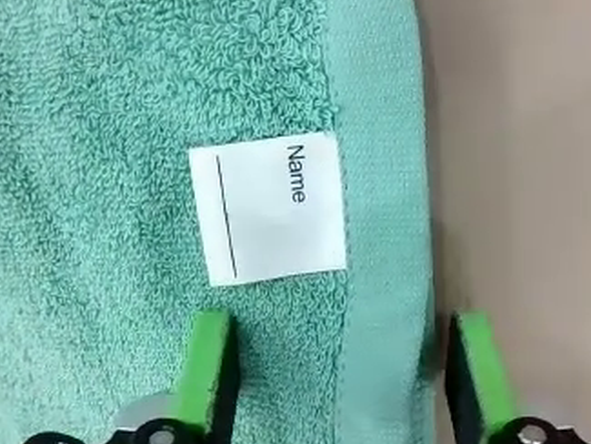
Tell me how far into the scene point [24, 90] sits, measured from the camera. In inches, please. About 5.6 in
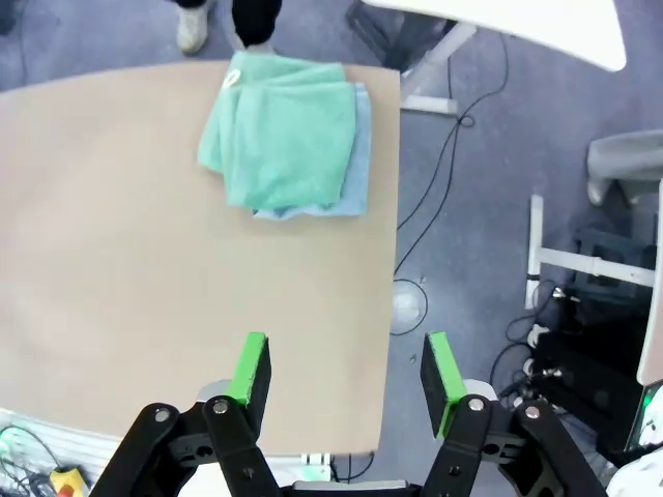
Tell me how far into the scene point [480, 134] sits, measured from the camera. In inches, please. About 56.9 in
